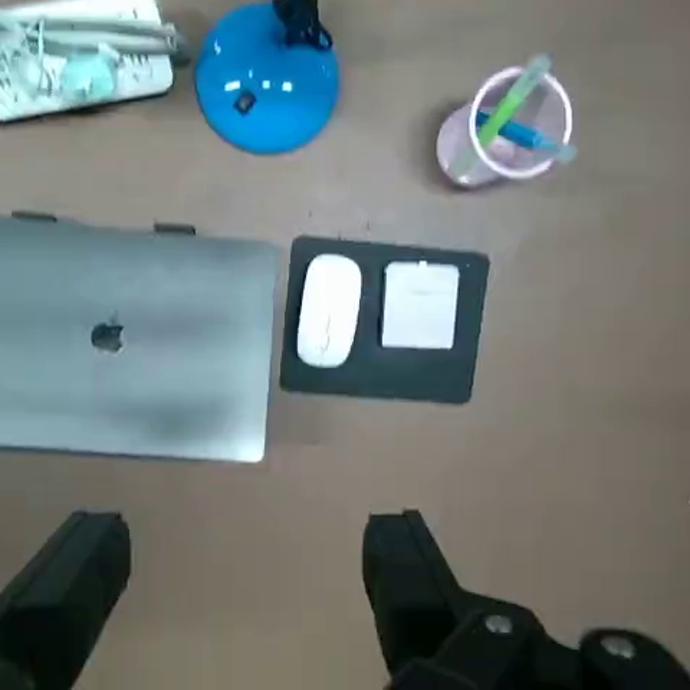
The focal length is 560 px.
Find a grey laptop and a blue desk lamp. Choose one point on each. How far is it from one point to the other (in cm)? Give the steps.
Grey laptop: pixel (88, 338), depth: about 51.4 cm
Blue desk lamp: pixel (268, 71), depth: about 52.3 cm
Gap in the image plane: about 30.3 cm
Depth gap = 52.3 - 51.4 = 0.9 cm
Total distance = sqrt(gap in the image plane^2 + depth gap^2) = sqrt(30.3^2 + 0.9^2) = 30.3 cm
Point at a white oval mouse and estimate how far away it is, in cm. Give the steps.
Position in the image: (331, 298)
Edges: (321, 367), (337, 255)
Apparent size = sqrt((337 - 321)^2 + (367 - 255)^2) = 113 px
Real size: about 11.5 cm
Distance from the camera = focal length * real size / apparent size = 560 * 11.5 / 113 = 57.0 cm
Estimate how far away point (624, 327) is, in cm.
60.1
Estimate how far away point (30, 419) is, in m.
0.504
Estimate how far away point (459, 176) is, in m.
0.548
